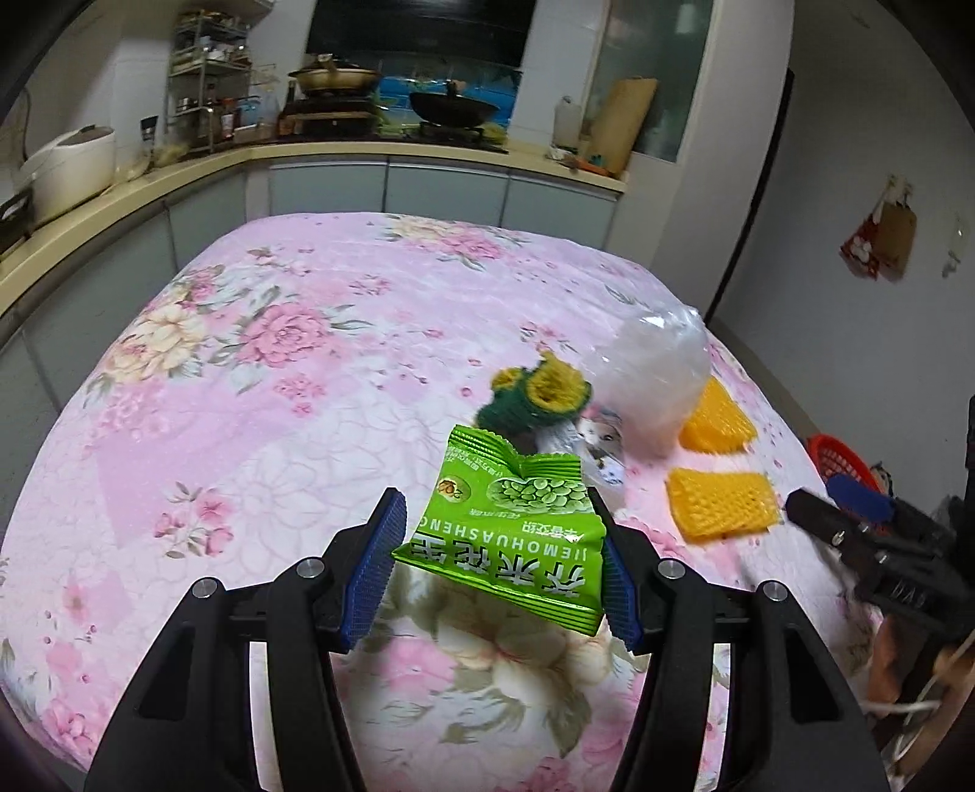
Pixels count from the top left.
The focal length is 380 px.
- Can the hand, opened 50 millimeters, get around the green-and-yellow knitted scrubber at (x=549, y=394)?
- Yes.
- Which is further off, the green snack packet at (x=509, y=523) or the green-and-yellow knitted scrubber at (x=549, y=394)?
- The green-and-yellow knitted scrubber.
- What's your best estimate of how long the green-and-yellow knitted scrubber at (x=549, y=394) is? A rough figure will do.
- Approximately 6 centimeters.
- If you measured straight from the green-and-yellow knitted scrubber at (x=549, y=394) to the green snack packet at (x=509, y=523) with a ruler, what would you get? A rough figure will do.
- Approximately 9 centimeters.
